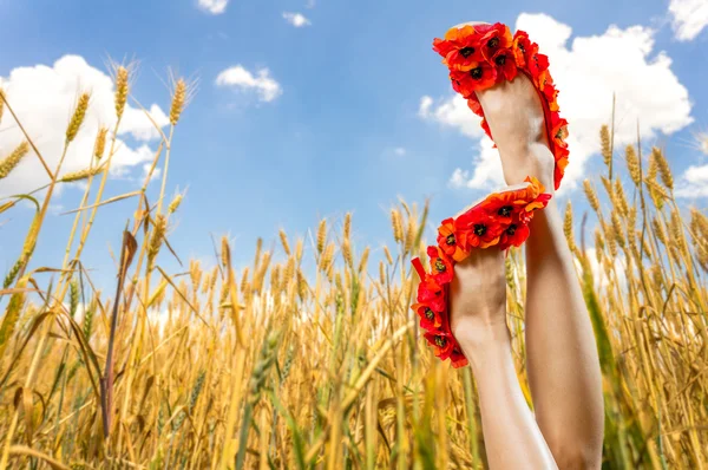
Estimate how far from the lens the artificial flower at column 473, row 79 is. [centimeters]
93.5 centimeters
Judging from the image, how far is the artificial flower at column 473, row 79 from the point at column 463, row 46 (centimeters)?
4.2 centimeters
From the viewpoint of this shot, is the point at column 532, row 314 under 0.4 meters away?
no
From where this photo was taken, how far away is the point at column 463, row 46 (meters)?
0.927 meters
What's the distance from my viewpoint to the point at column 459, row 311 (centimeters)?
83.8 centimeters
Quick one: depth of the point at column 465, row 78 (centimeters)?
94.3 centimeters
